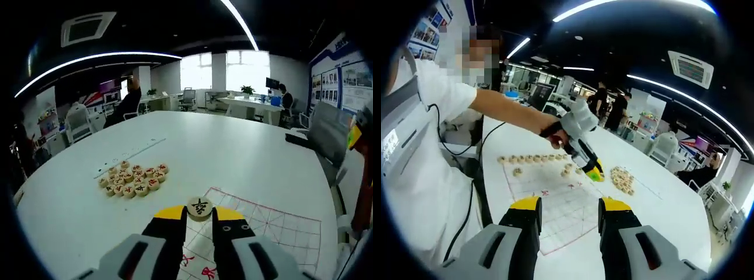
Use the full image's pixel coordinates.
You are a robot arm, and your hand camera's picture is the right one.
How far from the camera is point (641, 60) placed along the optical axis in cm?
233.6

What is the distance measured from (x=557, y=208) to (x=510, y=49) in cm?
558.8

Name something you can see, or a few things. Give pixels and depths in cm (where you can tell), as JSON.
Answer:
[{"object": "chessboard", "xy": [556, 206], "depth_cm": 26.0}, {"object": "cable", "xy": [471, 201]}]

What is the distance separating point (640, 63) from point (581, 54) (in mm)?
1995

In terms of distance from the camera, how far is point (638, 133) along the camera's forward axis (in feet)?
9.816

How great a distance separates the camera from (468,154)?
38.2 centimetres

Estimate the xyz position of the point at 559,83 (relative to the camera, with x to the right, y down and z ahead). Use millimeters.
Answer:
(-450, -2557, 5045)

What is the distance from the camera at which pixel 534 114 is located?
11.72 inches

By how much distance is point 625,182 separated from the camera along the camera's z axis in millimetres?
433

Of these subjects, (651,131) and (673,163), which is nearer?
(673,163)

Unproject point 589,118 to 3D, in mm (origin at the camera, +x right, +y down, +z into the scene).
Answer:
(44, -49, 261)

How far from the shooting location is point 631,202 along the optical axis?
0.345m

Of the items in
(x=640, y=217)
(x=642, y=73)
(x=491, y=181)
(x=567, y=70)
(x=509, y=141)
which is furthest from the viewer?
(x=567, y=70)

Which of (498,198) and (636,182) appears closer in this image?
(498,198)

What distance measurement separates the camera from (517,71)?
4.573 meters

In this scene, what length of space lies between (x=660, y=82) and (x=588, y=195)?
4343mm

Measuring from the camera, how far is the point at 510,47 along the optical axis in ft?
11.087

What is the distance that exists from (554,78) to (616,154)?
17.065 ft
